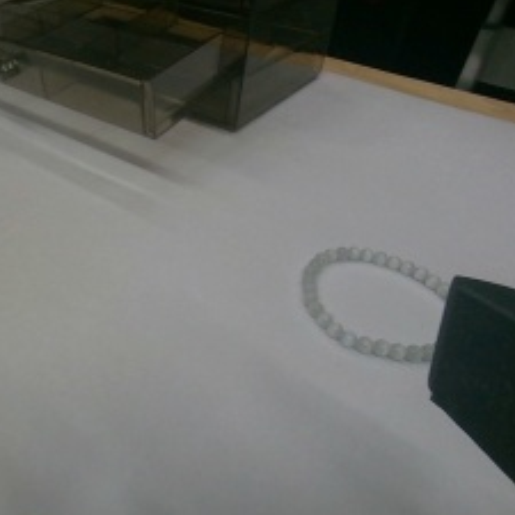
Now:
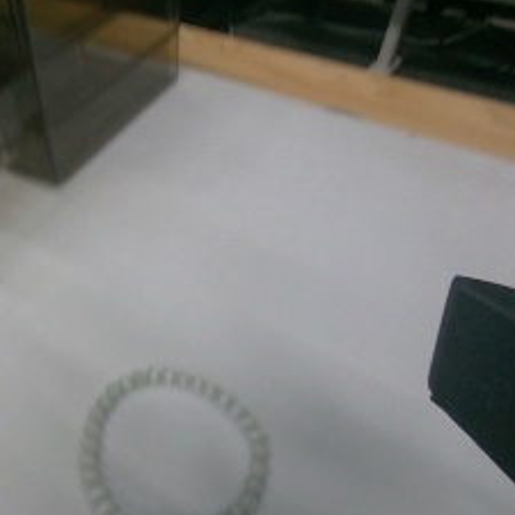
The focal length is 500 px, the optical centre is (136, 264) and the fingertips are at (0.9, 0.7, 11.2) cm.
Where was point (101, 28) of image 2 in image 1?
[291, 6]
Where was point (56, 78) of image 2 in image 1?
[259, 34]
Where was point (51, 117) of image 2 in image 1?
[248, 65]
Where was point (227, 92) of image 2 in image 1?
[367, 89]
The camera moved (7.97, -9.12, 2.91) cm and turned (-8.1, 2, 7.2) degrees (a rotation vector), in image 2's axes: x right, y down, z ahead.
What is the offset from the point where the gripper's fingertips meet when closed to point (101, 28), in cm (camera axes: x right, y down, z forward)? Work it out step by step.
In image 1: (291, 6)
Lens distortion: small
With the camera's turn undone = (291, 6) rotated by (8.1, -2, -7.2) degrees = (245, -107)
Disparity in x = 245 - 101 = 144 px
Pixels from centre = 245 - 136 = 109 px
Depth = (focal length * move right - pixels from centre * move ahead) / disparity = (500 * 7.97 - 109 * 2.91) / 144 = (3985 - 317.19) / 144 = 3667.81 / 144 = 25.5 cm
Right of the camera = (x - centre x) * depth / focal length = (101 - 136) * 25.5 / 500 = -1.8 cm
Down from the camera = (y - centre y) * depth / focal length = (28 - 264) * 25.5 / 500 = -12.0 cm
From the fingertips = (right, down, depth) - fingertips = (-1.8, -12.0, 25.5) - (0.9, 0.7, 11.2) = (-2.7, -12.7, 14.3) cm
Between the fingers? no
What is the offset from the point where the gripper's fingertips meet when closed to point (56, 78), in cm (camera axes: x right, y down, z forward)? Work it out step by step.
In image 1: (259, 34)
Lens distortion: small
With the camera's turn undone = (259, 34) rotated by (8.1, -2, -7.2) degrees = (213, -70)
Disparity in x = 213 - 56 = 157 px
Pixels from centre = 213 - 136 = 77 px
Depth = (focal length * move right - pixels from centre * move ahead) / disparity = (500 * 7.97 - 77 * 2.91) / 157 = (3985 - 224.07) / 157 = 3760.93 / 157 = 24.0 cm
Right of the camera = (x - centre x) * depth / focal length = (56 - 136) * 24.0 / 500 = -3.8 cm
Down from the camera = (y - centre y) * depth / focal length = (78 - 264) * 24.0 / 500 = -8.9 cm
From the fingertips = (right, down, depth) - fingertips = (-3.8, -8.9, 24.0) - (0.9, 0.7, 11.2) = (-4.7, -9.6, 12.8) cm
Between the fingers? no
